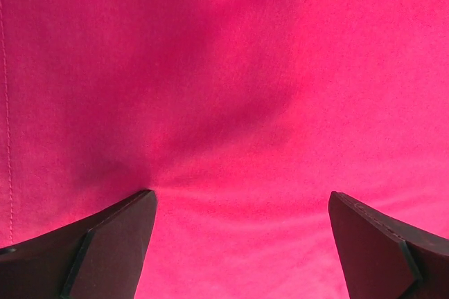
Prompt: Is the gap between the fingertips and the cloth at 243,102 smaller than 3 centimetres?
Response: no

